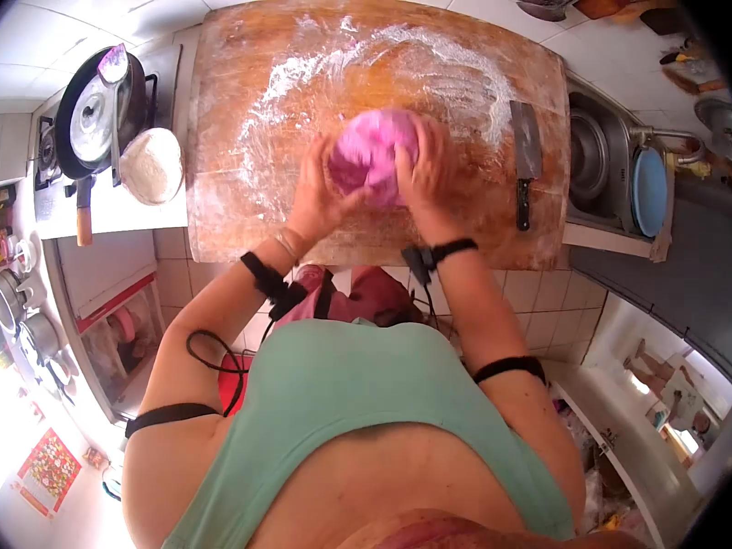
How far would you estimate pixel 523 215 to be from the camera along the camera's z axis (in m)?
0.54

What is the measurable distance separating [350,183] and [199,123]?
337mm

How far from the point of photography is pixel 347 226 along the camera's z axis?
523mm

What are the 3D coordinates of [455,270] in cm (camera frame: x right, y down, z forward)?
(13.8, -0.7, 41.8)

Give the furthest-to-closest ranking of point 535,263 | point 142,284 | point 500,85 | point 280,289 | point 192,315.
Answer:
point 142,284 > point 535,263 > point 500,85 > point 280,289 > point 192,315

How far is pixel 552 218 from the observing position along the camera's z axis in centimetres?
55.9

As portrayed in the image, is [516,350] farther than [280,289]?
No

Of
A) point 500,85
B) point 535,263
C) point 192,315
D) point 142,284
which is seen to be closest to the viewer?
point 192,315

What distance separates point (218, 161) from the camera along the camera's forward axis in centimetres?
46.6

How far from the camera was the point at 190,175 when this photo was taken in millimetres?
454

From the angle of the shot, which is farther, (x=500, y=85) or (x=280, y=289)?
(x=500, y=85)

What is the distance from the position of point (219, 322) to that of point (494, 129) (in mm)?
606

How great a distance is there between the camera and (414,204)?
44.8cm

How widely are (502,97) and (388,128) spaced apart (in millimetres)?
318

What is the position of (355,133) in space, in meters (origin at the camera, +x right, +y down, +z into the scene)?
(-0.013, -0.215, 0.389)

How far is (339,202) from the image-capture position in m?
0.40

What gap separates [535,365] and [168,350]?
0.45 m

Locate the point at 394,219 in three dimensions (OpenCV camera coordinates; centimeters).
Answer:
(5.5, -10.6, 53.3)

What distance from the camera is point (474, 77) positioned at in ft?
1.45

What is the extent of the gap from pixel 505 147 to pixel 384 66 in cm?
29.4

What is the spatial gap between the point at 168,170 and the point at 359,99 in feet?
1.35

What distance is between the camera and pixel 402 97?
0.45 meters

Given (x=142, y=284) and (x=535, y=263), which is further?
(x=142, y=284)
